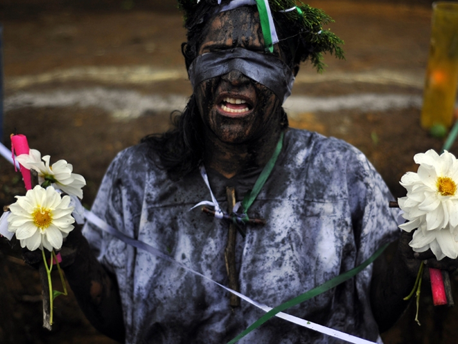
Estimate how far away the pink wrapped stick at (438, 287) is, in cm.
245.1
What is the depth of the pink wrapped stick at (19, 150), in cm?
268.2
